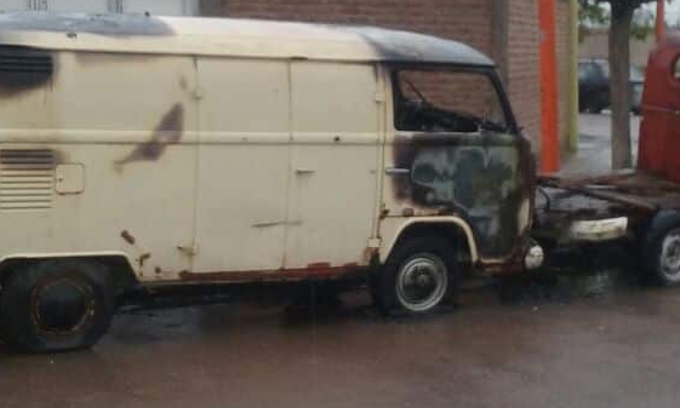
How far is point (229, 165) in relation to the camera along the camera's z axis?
8895 mm

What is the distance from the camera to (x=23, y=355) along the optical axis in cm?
857

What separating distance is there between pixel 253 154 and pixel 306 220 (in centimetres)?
61

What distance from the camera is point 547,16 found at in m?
13.8

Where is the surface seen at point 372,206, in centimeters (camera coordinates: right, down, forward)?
(22, 2, 948)

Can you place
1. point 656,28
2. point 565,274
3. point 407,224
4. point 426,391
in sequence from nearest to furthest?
point 426,391 < point 407,224 < point 565,274 < point 656,28

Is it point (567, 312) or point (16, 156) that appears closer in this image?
point (16, 156)

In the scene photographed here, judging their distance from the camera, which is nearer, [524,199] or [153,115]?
[153,115]

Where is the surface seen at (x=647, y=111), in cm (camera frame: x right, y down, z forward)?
(292, -87, 1308)

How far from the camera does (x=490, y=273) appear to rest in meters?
10.3

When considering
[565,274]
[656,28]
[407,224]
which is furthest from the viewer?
[656,28]

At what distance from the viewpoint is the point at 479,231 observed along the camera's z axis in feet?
32.8

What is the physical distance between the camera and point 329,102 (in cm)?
920

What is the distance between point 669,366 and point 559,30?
556 inches

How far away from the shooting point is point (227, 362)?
8.55 m

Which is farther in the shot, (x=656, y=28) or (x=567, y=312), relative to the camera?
(x=656, y=28)

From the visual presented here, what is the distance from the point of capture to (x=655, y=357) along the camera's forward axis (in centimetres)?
881

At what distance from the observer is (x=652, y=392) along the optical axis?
787cm

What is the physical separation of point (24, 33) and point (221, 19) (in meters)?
1.46

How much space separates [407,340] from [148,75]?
2.46 m

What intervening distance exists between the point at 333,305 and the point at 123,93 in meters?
2.69

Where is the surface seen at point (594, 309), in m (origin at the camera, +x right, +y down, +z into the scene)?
(1.94, 0.80, 10.51)

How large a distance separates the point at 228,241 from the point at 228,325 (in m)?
0.98
